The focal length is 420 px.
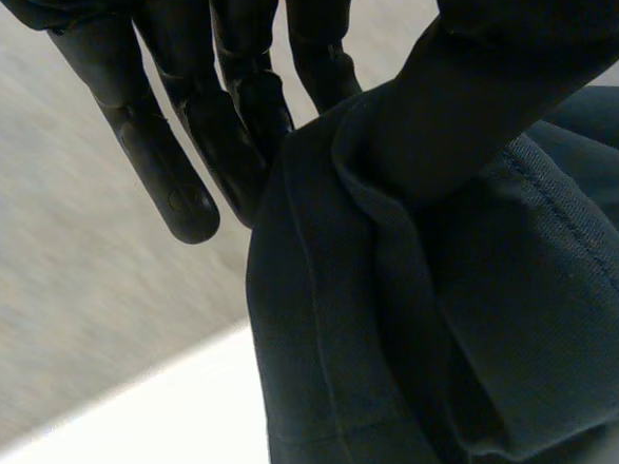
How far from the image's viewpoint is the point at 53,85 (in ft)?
1.855

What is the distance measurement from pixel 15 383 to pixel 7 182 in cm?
28.2

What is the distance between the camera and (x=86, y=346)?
0.606 metres

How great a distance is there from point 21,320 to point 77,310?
0.233ft

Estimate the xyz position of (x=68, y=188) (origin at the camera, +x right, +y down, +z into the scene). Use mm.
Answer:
(-346, -63, 583)

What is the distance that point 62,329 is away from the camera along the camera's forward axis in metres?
0.592

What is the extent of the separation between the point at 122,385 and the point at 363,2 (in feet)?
2.529

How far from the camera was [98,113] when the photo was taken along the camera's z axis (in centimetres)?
59.1

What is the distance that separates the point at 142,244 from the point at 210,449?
0.327 meters

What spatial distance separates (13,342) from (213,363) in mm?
281

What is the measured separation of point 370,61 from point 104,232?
1.798 ft

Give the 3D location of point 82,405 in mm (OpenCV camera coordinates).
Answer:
(-338, 259, 605)

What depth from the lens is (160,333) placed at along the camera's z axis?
0.648 metres

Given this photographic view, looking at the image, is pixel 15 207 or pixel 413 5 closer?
pixel 15 207

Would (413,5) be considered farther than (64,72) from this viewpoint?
Yes

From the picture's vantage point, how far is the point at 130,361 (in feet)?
2.071

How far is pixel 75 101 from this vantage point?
578 millimetres

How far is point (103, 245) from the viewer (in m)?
0.608

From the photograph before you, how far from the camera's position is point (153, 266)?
25.11 inches

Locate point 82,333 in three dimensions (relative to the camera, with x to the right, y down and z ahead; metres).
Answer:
(-0.336, 0.151, 0.603)
